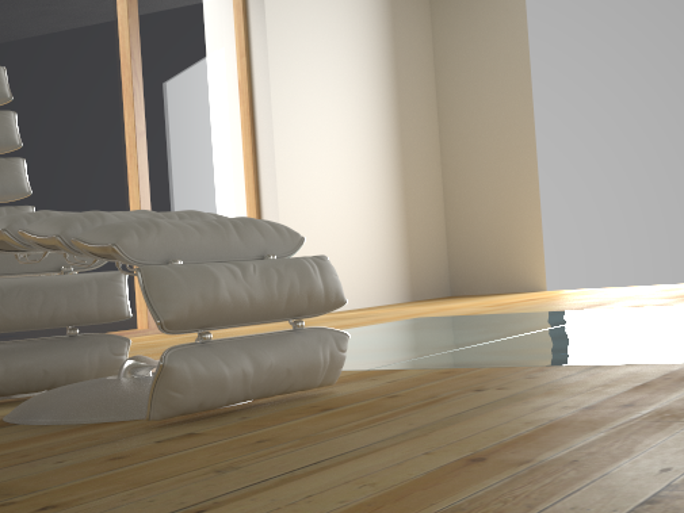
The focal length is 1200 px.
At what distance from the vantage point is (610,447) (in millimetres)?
1637

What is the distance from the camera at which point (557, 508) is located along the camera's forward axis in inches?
50.3

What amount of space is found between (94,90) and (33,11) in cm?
48

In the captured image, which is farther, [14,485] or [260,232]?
[260,232]

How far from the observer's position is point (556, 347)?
339cm

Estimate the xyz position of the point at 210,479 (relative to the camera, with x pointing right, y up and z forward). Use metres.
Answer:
(-0.18, -0.30, 1.64)

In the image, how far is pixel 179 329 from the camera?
2285mm

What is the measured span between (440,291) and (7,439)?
6.34 meters

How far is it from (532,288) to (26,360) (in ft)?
18.6

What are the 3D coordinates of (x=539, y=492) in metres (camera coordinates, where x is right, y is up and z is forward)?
(0.23, -0.27, 1.37)

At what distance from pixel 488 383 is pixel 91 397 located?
2.71 feet

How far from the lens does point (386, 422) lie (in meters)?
2.07

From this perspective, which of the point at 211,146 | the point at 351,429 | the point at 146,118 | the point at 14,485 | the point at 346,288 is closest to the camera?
the point at 14,485

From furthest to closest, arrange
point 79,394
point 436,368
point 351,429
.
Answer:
point 436,368, point 79,394, point 351,429

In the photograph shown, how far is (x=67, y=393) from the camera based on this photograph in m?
2.54

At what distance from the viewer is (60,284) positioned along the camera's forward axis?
299 centimetres

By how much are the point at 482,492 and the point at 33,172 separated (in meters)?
4.35

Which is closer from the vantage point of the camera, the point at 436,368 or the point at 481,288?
the point at 436,368

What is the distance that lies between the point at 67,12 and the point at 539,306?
268cm

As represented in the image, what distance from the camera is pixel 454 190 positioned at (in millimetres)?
8535

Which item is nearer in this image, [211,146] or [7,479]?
[7,479]

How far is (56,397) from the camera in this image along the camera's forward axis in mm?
2531

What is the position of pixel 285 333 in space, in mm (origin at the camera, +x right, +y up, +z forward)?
(-118, -162, 2535)
